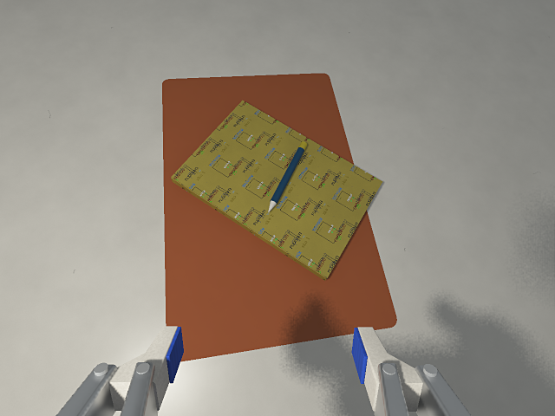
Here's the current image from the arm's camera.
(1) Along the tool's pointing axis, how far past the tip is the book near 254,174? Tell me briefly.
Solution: Approximately 28.8 centimetres.
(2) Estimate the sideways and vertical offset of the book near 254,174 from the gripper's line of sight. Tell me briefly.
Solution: Move the gripper 2.3 centimetres left and 0.1 centimetres up.
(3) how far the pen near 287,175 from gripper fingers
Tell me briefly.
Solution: It measures 28.2 centimetres.
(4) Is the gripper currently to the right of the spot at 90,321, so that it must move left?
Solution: Yes
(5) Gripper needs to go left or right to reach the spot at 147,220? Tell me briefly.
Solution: Left, I think.
